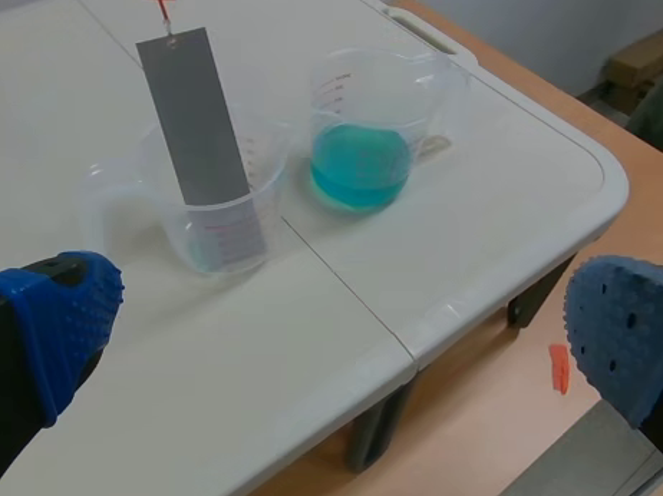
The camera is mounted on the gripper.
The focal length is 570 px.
- Tell me the distance from the camera to the plate at pixel x=198, y=119. Tell me briefly.
- Estimated at 14.2 inches.
- Give me the difference in range between the spot at pixel x=461, y=58 and the spot at pixel x=127, y=139, the first being farther. Tell me briefly.
- I'd say 4.4 inches.
- Calculate the distance from the plate at pixel x=198, y=119 to the spot at pixel x=236, y=389. Tell me briefly.
- About 6.8 inches apart.
